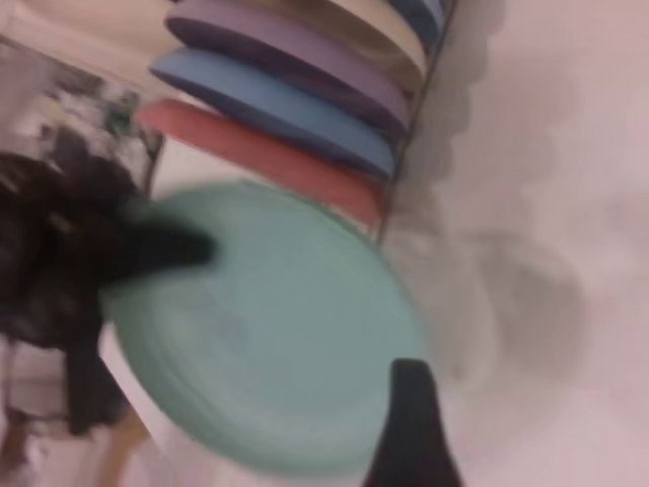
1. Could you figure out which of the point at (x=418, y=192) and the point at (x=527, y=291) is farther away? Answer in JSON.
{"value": "point at (x=418, y=192)"}
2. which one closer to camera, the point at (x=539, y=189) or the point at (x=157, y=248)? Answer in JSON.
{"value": "point at (x=157, y=248)"}
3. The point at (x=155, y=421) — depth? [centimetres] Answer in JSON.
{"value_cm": 74}
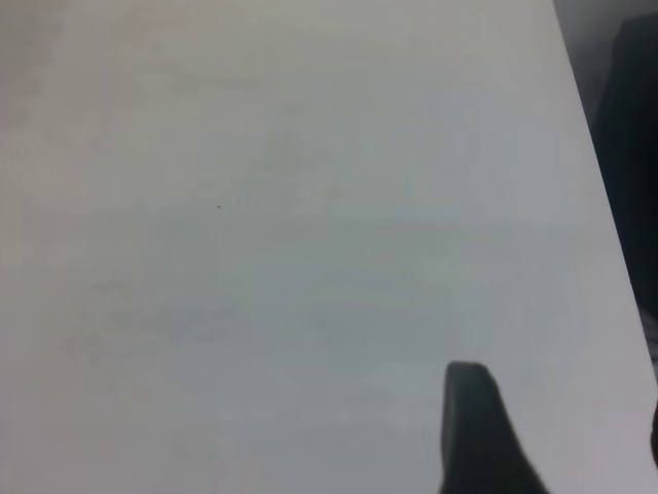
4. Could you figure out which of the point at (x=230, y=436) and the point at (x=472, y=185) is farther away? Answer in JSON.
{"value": "point at (x=472, y=185)"}
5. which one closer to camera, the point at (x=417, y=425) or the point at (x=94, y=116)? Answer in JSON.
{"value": "point at (x=417, y=425)"}
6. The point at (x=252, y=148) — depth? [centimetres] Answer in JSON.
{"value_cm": 54}
